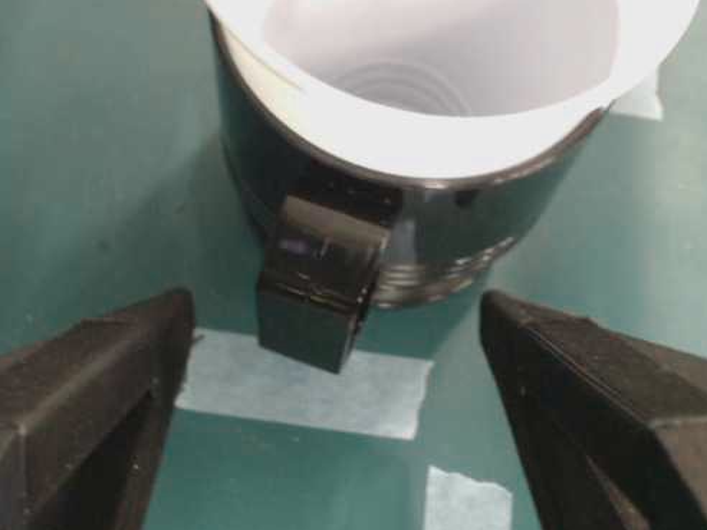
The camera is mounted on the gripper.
<question>Straight-line distance, the stubby side handle at <318, 285> to the spot at pixel <565, 331>? No need to be exact. Tell me briefly.</question>
<answer>36 millimeters or so.</answer>
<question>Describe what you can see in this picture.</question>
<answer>Two dark gripper fingers are open on either side of the handle of a dark cup with a white inside, which stands on a green surface with pieces of pale tape.</answer>
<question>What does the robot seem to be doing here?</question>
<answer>Reaching to grasp a cup's handle</answer>
<question>what is distance of the spot at pixel <29, 275> to the camera
No need to be exact. Tell me briefly.</question>
<answer>About 196 millimeters.</answer>
<question>Given the stubby side handle at <318, 285> and the spot at pixel <252, 392>, return the one farther from the camera. Answer in a sentence.</question>
<answer>The spot at pixel <252, 392> sits farther back.</answer>
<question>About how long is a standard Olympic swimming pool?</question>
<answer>50 metres</answer>
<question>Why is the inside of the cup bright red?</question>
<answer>The inside of the cup isn't red; it's white.</answer>
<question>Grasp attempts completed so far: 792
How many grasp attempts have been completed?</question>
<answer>792 grasp attempts</answer>
